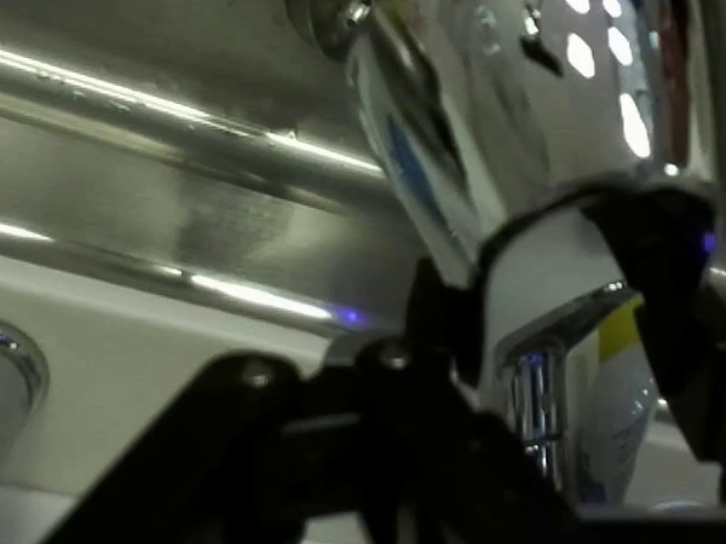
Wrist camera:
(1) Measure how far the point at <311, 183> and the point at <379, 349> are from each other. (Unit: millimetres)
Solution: Looks like 315 millimetres.
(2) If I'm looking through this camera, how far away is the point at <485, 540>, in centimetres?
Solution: Roughly 8 centimetres from the viewpoint.
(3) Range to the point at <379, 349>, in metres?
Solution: The point at <379, 349> sits about 0.13 metres away.
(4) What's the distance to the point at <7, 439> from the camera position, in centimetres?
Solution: Close to 30 centimetres.
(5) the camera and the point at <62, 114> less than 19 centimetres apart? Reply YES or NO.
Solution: NO.
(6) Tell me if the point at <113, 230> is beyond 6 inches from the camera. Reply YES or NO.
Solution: YES.
